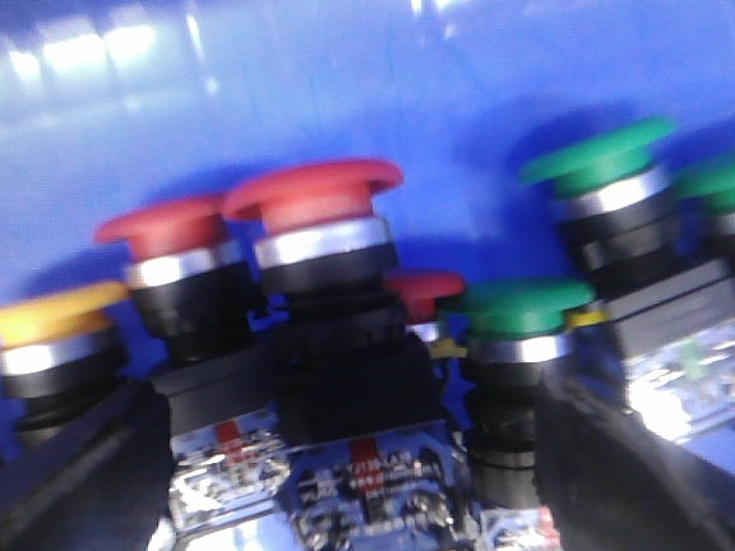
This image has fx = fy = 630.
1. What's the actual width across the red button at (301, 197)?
1.1 centimeters
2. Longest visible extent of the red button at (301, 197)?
3.7 centimeters
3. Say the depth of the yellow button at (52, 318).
13.4 centimeters
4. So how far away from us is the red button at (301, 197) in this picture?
12.2 centimeters
